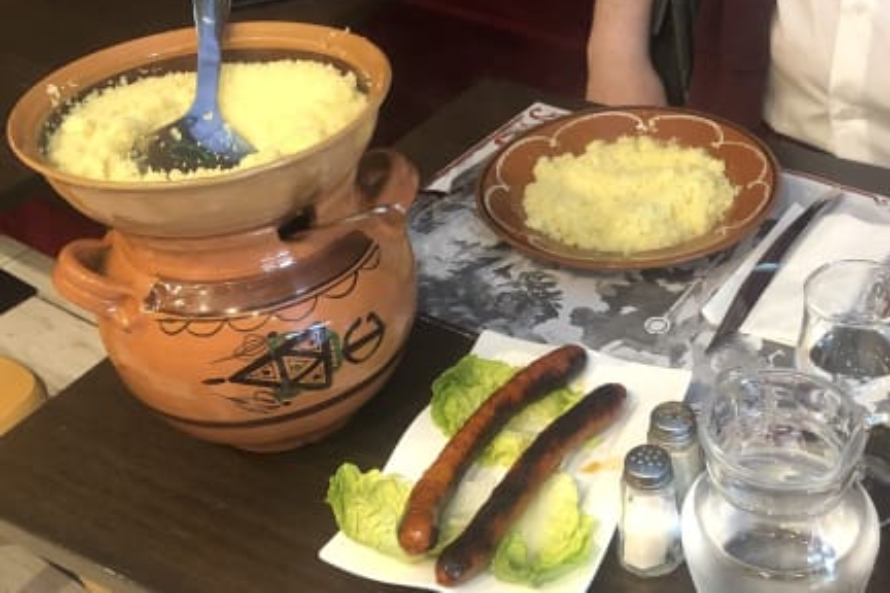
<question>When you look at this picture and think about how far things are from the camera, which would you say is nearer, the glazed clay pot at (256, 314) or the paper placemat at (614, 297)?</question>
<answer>The glazed clay pot.</answer>
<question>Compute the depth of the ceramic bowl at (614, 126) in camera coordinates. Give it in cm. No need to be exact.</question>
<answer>Roughly 143 cm.</answer>
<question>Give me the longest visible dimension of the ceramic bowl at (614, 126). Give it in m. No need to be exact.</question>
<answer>Roughly 0.22 m.</answer>
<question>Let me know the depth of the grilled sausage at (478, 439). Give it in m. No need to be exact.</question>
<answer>Roughly 1.11 m.</answer>
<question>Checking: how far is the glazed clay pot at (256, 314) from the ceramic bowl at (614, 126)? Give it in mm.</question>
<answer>Roughly 416 mm.</answer>
